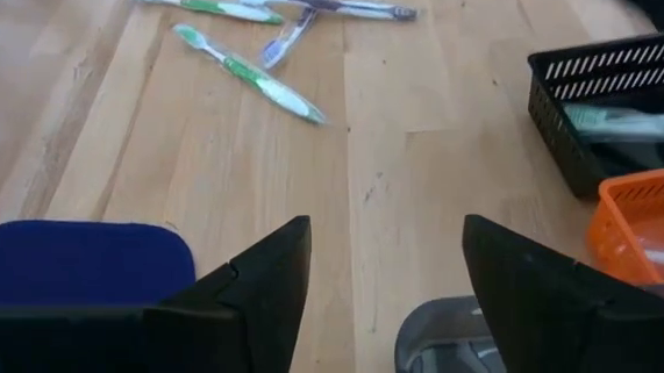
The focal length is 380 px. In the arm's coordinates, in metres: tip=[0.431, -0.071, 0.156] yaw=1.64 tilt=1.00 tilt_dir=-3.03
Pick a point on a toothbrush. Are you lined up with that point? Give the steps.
Toothbrush: at (276, 92)
Where the gripper would land, going straight down: (381, 340)
Gap right in the image ≈ -0.084 m
Gap up in the image ≈ 0.198 m
Image right, in the arm's axes = (cos(yaw), sin(yaw)) = (cos(1.64), sin(1.64)) = (-0.069, 0.998)
Image up, in the arm's axes = (-sin(yaw), cos(yaw)) = (-0.998, -0.069)
Move = gap right × image right + gap up × image up = -0.084 × (-0.069, 0.998) + 0.198 × (-0.998, -0.069) = (-0.192, -0.097) m
Target = tip + move = (0.431, -0.071) + (-0.192, -0.097) = (0.239, -0.168) m
Distance to move = √((-0.192)² + (-0.097)²) = 0.215 m
Lined up (within 0.02 m)? 0.215 ≥ 0.02, so no
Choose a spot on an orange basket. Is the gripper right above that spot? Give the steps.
Orange basket: at (651, 199)
Where the gripper would land, going straight down: (381, 340)
Gap right in the image ≈ 0.170 m
Gap up in the image ≈ 0.072 m
Image right, in the arm's axes = (cos(yaw), sin(yaw)) = (cos(1.64), sin(1.64)) = (-0.069, 0.998)
Image up, in the arm's axes = (-sin(yaw), cos(yaw)) = (-0.998, -0.069)
Move = gap right × image right + gap up × image up = 0.170 × (-0.069, 0.998) + 0.072 × (-0.998, -0.069) = (-0.084, 0.165) m
Target = tip + move = (0.431, -0.071) + (-0.084, 0.165) = (0.347, 0.094) m
Distance to move = √((-0.084)² + 0.165²) = 0.185 m
Lined up (within 0.02 m)? 0.185 ≥ 0.02, so no
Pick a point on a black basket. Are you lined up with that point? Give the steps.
Black basket: at (628, 72)
Where the gripper would land, going straight down: (381, 340)
Gap right in the image ≈ 0.203 m
Gap up in the image ≈ 0.186 m
Image right, in the arm's axes = (cos(yaw), sin(yaw)) = (cos(1.64), sin(1.64)) = (-0.069, 0.998)
Image up, in the arm's axes = (-sin(yaw), cos(yaw)) = (-0.998, -0.069)
Move = gap right × image right + gap up × image up = 0.203 × (-0.069, 0.998) + 0.186 × (-0.998, -0.069) = (-0.200, 0.190) m
Target = tip + move = (0.431, -0.071) + (-0.200, 0.190) = (0.231, 0.119) m
Distance to move = √((-0.200)² + 0.190²) = 0.276 m
Lined up (within 0.02 m)? 0.276 ≥ 0.02, so no
